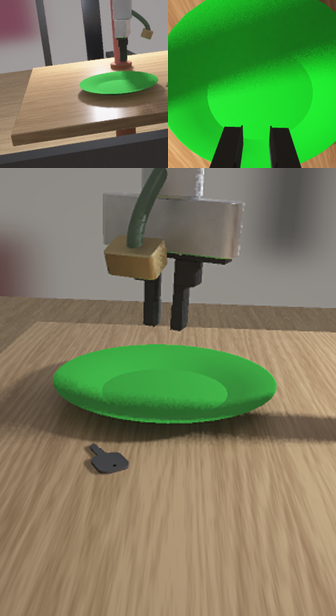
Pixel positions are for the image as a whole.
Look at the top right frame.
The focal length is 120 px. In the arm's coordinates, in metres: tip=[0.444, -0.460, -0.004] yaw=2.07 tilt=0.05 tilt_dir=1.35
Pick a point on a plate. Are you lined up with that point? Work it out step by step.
Plate: pixel (260, 76)
Spot straight below the gripper: (254, 86)
Gap right in the picture ≈ 0.007 m
Gap up in the picture ≈ 0.015 m
Picture right, in the arm's axes = (cos(yaw), sin(yaw)) = (cos(2.07), sin(2.07)) = (-0.479, 0.878)
Picture up, in the arm's axes = (-sin(yaw), cos(yaw)) = (-0.878, -0.479)
Move = gap right × picture right + gap up × picture up = 0.007 × (-0.479, 0.878) + 0.015 × (-0.878, -0.479) = (-0.017, -0.001) m
New position = tip + move = (0.444, -0.460) + (-0.017, -0.001) = (0.427, -0.461) m
Length of the move = √((-0.017)² + (-0.001)²) = 0.017 m
Lined up (within 0.02 m)? 0.017 < 0.02, so yes
